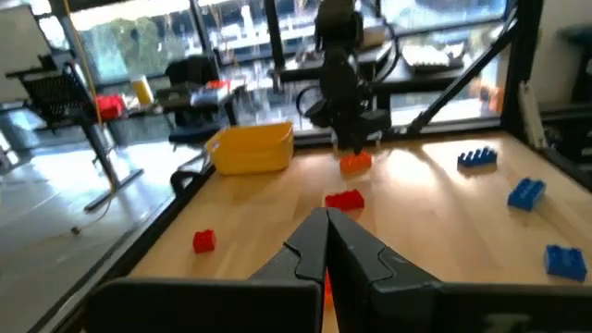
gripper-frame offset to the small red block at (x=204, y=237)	left by 16.5 centimeters; down by 21.7 centimeters; forward by 32.7 centimeters
